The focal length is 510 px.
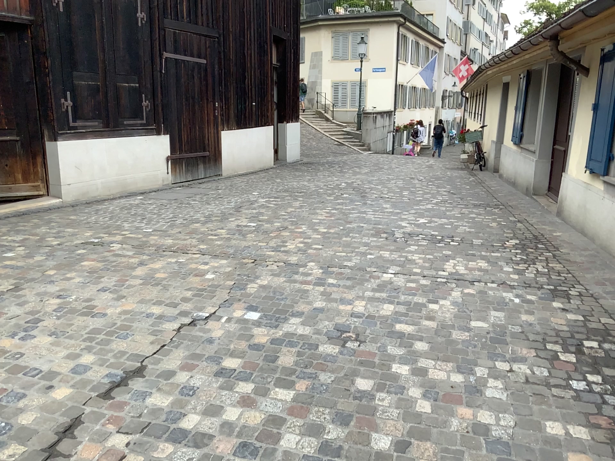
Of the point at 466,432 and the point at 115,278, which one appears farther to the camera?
the point at 115,278

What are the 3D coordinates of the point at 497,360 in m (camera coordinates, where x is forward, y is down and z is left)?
(2.73, 0.69, -1.04)

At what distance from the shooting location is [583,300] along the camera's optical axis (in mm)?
3584

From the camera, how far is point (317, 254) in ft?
15.2

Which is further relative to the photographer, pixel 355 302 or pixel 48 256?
pixel 48 256

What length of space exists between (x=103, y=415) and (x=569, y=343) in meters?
2.50

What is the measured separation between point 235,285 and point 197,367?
1204 mm

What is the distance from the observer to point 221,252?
185 inches

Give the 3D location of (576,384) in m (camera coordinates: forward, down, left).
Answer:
(2.51, 0.75, -1.35)

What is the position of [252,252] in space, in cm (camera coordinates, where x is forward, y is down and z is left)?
(470, 20, 46)

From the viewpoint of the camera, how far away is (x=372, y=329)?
10.2 ft

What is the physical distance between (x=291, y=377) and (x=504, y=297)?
183 centimetres

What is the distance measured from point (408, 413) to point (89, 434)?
137cm

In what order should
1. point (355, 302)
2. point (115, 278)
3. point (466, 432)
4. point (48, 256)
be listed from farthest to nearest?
point (48, 256) → point (115, 278) → point (355, 302) → point (466, 432)

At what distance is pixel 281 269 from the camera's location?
422 centimetres

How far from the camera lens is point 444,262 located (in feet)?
14.6

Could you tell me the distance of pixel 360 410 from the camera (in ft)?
7.58

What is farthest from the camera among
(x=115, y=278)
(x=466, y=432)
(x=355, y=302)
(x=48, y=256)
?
(x=48, y=256)

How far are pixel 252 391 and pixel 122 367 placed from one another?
0.74m

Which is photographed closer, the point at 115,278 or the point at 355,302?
the point at 355,302

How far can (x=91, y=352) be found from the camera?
282 centimetres

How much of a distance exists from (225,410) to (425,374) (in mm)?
1015

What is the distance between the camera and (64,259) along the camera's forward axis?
14.8ft
